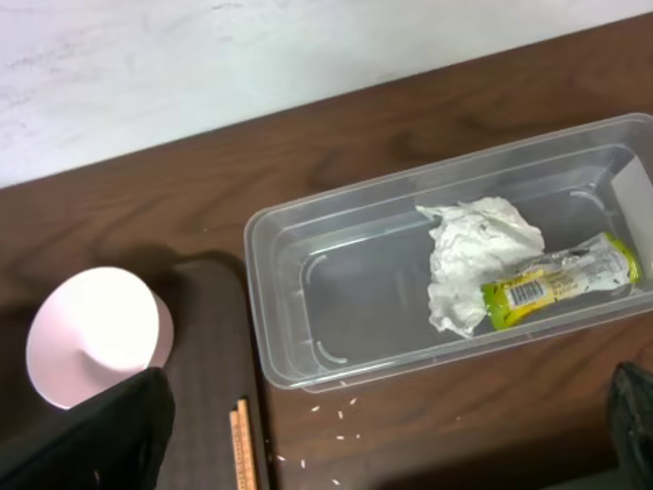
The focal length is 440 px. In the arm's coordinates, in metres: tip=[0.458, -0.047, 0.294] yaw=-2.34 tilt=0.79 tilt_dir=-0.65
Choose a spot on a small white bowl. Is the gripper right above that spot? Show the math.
Small white bowl: at (102, 328)
Where the gripper would land: (423, 405)
Error right in the picture ≈ -0.297 m
Error up in the picture ≈ 0.066 m
Picture right, in the arm's axes = (cos(yaw), sin(yaw)) = (cos(-2.34), sin(-2.34)) = (-0.696, -0.718)
Picture up, in the arm's axes = (-sin(yaw), cos(yaw)) = (0.718, -0.696)
Move = error right * picture right + error up * picture up = -0.297 * (-0.696, -0.718) + 0.066 * (0.718, -0.696) = (0.254, 0.167) m
Target = tip + move = (0.458, -0.047) + (0.254, 0.167) = (0.712, 0.120) m
Length of the move = sqrt(0.254^2 + 0.167^2) = 0.304 m
Lined up (within 0.02 m)? 0.304 >= 0.02, so no
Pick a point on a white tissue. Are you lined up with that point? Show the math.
White tissue: at (486, 238)
Where the gripper would land: (423, 405)
Error right in the picture ≈ 0.059 m
Error up in the picture ≈ 0.135 m
Picture right, in the arm's axes = (cos(yaw), sin(yaw)) = (cos(-2.34), sin(-2.34)) = (-0.696, -0.718)
Picture up, in the arm's axes = (-sin(yaw), cos(yaw)) = (0.718, -0.696)
Move = error right * picture right + error up * picture up = 0.059 * (-0.696, -0.718) + 0.135 * (0.718, -0.696) = (0.056, -0.136) m
Target = tip + move = (0.458, -0.047) + (0.056, -0.136) = (0.514, -0.183) m
Length of the move = sqrt(0.056^2 + (-0.136)^2) = 0.147 m
Lined up (within 0.02 m)? 0.147 >= 0.02, so no
